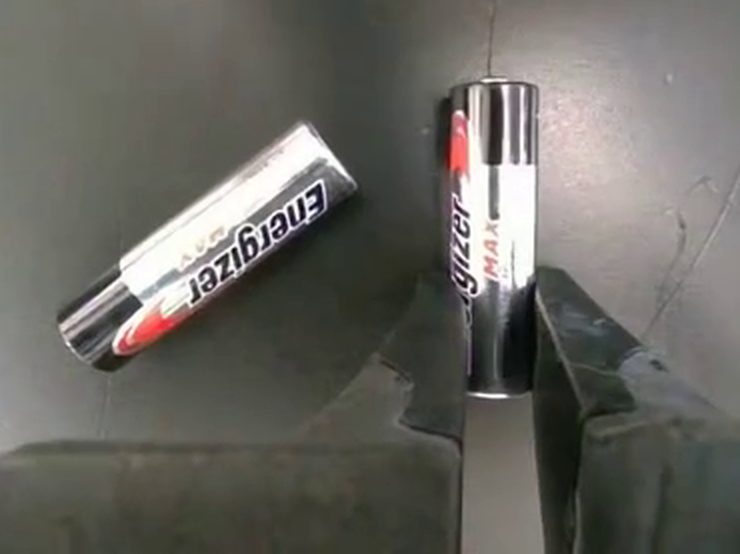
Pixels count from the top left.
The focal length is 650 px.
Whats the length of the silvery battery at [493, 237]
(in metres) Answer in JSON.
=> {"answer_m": 0.047}
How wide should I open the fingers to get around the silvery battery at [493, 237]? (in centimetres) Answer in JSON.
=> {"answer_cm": 1.3}
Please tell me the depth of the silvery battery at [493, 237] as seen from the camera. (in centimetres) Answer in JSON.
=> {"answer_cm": 9.8}
